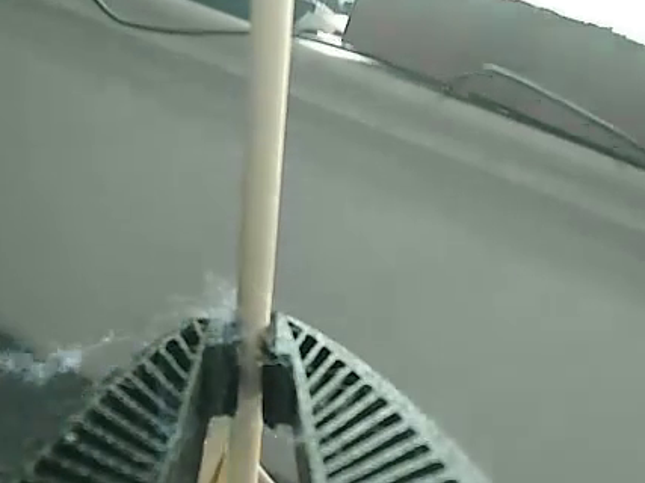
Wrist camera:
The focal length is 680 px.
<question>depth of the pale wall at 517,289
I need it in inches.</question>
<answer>14.9 in</answer>
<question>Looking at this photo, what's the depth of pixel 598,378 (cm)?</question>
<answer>37.9 cm</answer>
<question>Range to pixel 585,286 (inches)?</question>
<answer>14.5 in</answer>
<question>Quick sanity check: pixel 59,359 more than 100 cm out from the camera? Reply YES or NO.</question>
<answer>NO</answer>
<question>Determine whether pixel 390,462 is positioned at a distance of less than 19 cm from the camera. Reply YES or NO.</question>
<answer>YES</answer>
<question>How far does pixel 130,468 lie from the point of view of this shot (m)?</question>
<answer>0.087 m</answer>
